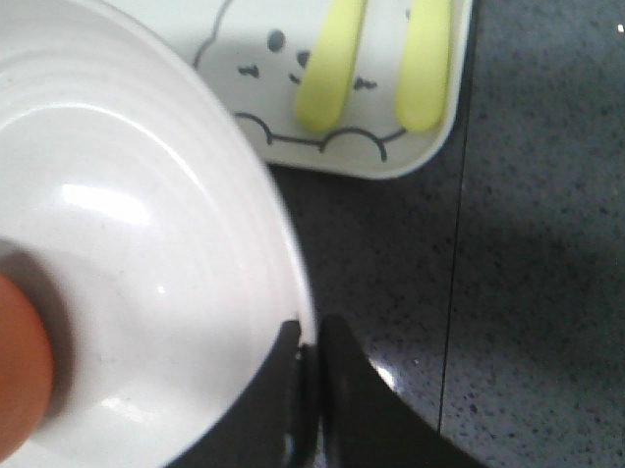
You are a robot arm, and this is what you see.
[INFO] measured depth of the spot at 79,122: 14.8 cm.
[INFO] the spot at 259,78 camera distance: 24.0 cm.
[INFO] proximity winner the spot at 316,218 vs the spot at 53,382: The spot at 53,382.
[INFO] the spot at 108,352 distance from viewpoint: 16.0 cm.
[INFO] the spot at 142,311 distance from lens: 15.4 cm.
[INFO] depth of the spot at 546,55: 22.1 cm.
